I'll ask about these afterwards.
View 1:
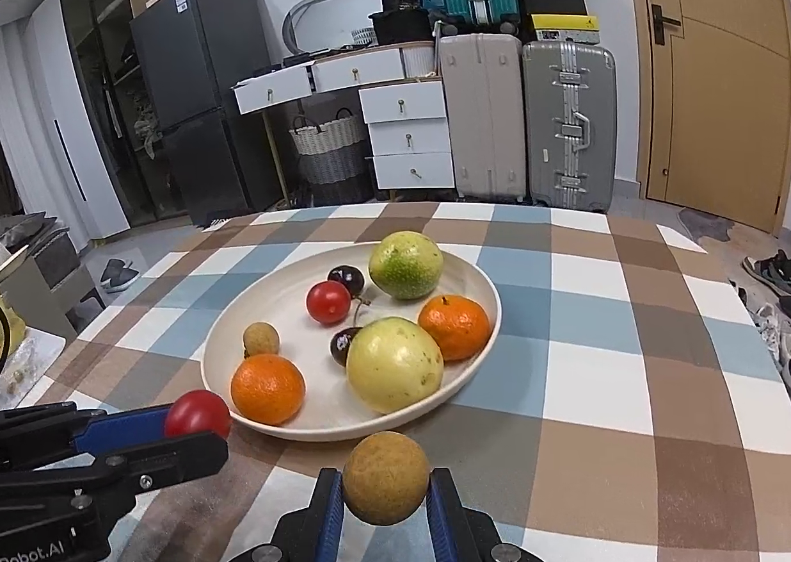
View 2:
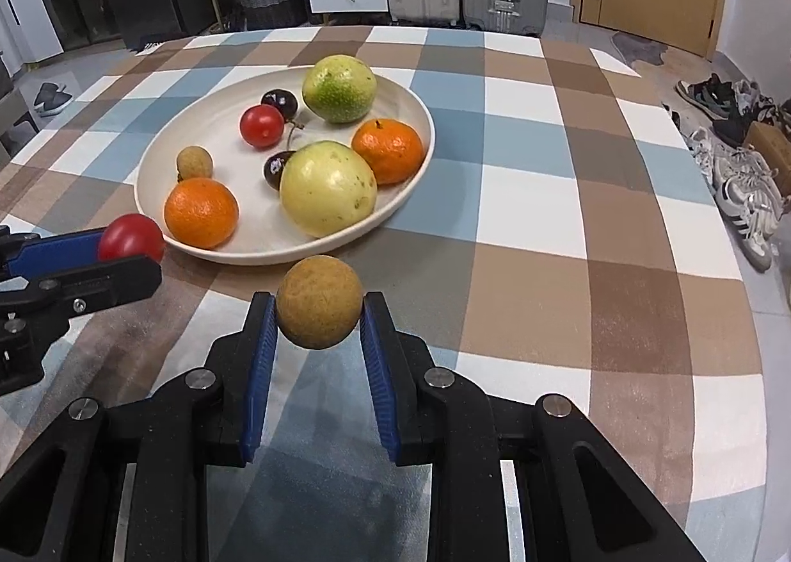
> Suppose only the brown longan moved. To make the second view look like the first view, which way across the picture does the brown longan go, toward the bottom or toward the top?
Toward the bottom.
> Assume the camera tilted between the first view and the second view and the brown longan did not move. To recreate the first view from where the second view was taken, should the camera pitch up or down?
Up.
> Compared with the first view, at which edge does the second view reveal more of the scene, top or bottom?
Bottom.
